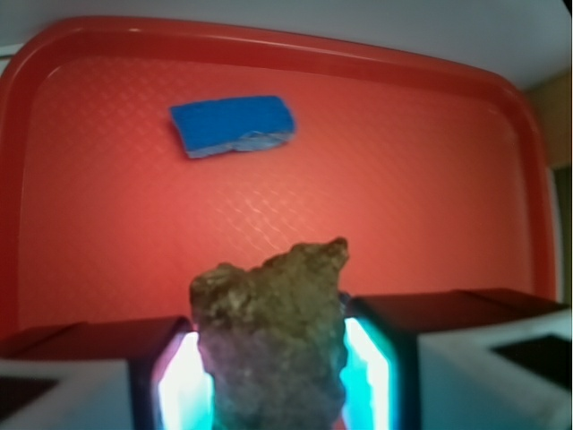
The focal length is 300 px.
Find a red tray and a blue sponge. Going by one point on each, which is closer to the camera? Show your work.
Red tray: at (413, 160), depth ≈ 21.4 cm
Blue sponge: at (243, 123), depth ≈ 16.9 cm
Comparison: 16.9 < 21.4
Closer: blue sponge
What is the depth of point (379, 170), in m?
0.206
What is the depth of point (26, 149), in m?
0.157
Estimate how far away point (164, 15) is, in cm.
16.5
